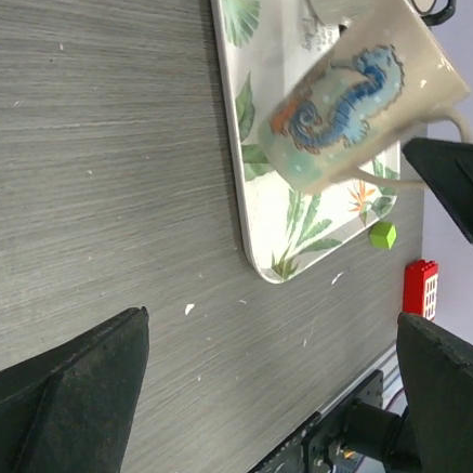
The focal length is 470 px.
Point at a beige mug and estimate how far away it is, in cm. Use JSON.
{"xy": [382, 83], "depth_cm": 30.4}
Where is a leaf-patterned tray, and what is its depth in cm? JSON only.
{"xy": [297, 226], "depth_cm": 46.1}
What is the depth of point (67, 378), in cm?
9.1
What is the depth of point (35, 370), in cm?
9.1
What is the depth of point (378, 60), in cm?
29.9
